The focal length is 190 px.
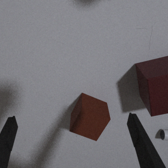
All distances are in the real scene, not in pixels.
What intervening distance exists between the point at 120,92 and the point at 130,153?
0.106m

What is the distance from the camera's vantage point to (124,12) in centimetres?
19.6

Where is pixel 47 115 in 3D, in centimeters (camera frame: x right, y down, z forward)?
(-5.0, 4.3, 25.3)

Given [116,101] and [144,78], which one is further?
[116,101]

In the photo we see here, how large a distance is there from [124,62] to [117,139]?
117 millimetres

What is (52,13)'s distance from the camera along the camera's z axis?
196 mm

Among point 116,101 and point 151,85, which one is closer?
point 151,85

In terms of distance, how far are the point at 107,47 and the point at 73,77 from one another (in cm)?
5.4

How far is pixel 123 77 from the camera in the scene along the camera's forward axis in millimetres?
229

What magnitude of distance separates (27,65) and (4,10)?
0.064 meters

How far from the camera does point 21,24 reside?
7.89 inches

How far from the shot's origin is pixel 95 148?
0.280 meters

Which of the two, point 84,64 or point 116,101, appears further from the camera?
point 116,101

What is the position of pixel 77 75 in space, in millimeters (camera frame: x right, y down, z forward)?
(-8, -10, 227)

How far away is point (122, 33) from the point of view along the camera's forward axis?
0.674 ft

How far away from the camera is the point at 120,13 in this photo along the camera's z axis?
0.644 feet

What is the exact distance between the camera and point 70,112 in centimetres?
25.1
